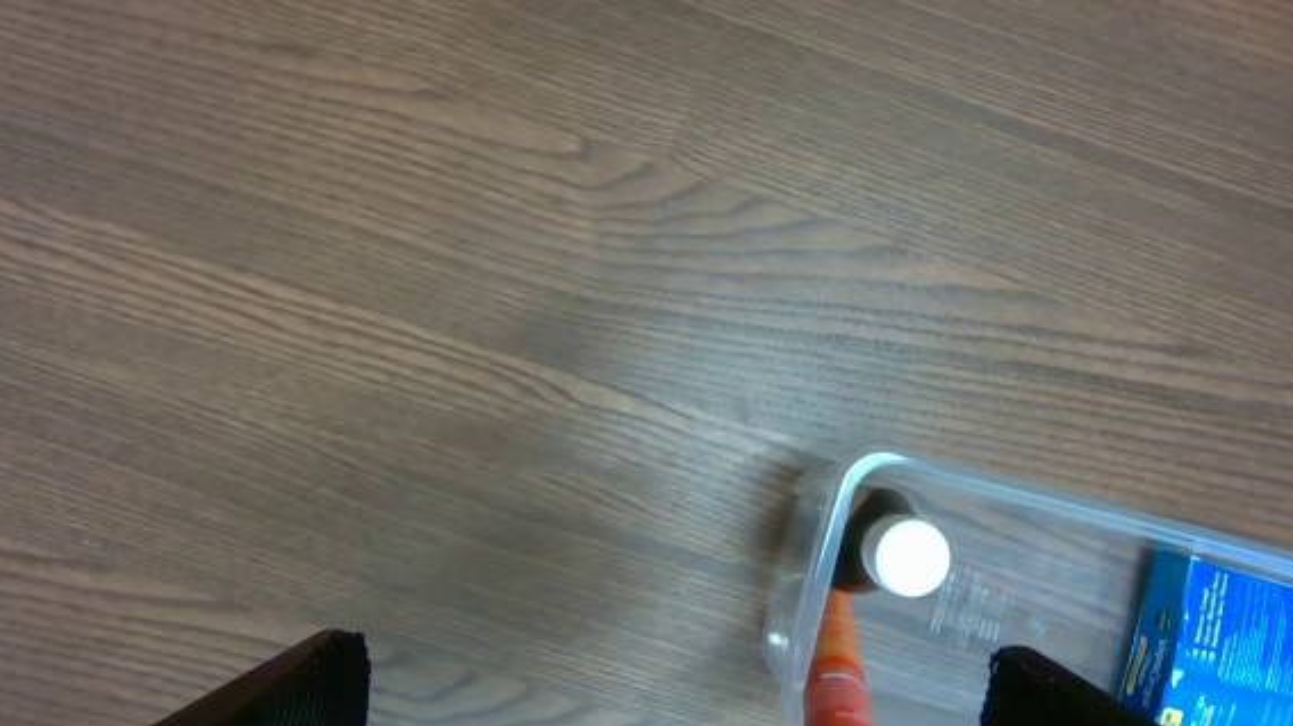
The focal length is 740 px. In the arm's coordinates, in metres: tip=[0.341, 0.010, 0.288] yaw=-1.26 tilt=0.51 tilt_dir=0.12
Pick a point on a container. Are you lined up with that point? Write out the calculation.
Container: pixel (1039, 590)
Spot straight below the gripper: (613, 500)
Offset right in the image ≈ 0.235 m
Offset up in the image ≈ -0.049 m
Image right, in the arm's axes = (cos(yaw), sin(yaw)) = (cos(-1.26), sin(-1.26)) = (0.306, -0.952)
Image up, in the arm's axes = (-sin(yaw), cos(yaw)) = (0.952, 0.306)
Move = offset right × image right + offset up × image up = 0.235 × (0.306, -0.952) + (-0.049) × (0.952, 0.306) = (0.025, -0.239) m
Target = tip + move = (0.341, 0.010) + (0.025, -0.239) = (0.366, -0.229) m
Length of the move = √(0.025² + (-0.239)²) = 0.240 m
Lined up (within 0.02 m)? 0.240 ≥ 0.02, so no
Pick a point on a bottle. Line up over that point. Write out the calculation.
Bottle: pixel (891, 547)
Spot straight below the gripper: (613, 500)
Offset right in the image ≈ 0.103 m
Offset up in the image ≈ -0.009 m
Image right, in the arm's axes = (cos(yaw), sin(yaw)) = (cos(-1.26), sin(-1.26)) = (0.306, -0.952)
Image up, in the arm's axes = (-sin(yaw), cos(yaw)) = (0.952, 0.306)
Move = offset right × image right + offset up × image up = 0.103 × (0.306, -0.952) + (-0.009) × (0.952, 0.306) = (0.023, -0.101) m
Target = tip + move = (0.341, 0.010) + (0.023, -0.101) = (0.364, -0.091) m
Length of the move = √(0.023² + (-0.101)²) = 0.104 m
Lined up before moving (within 0.02 m)? 0.104 ≥ 0.02, so no
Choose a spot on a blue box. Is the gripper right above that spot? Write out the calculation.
Blue box: pixel (1225, 638)
Spot straight below the gripper: (613, 500)
Offset right in the image ≈ 0.312 m
Offset up in the image ≈ -0.068 m
Image right, in the arm's axes = (cos(yaw), sin(yaw)) = (cos(-1.26), sin(-1.26)) = (0.306, -0.952)
Image up, in the arm's axes = (-sin(yaw), cos(yaw)) = (0.952, 0.306)
Move = offset right × image right + offset up × image up = 0.312 × (0.306, -0.952) + (-0.068) × (0.952, 0.306) = (0.031, -0.318) m
Target = tip + move = (0.341, 0.010) + (0.031, -0.318) = (0.372, -0.308) m
Length of the move = √(0.031² + (-0.318)²) = 0.320 m
Lined up (within 0.02 m)? 0.320 ≥ 0.02, so no
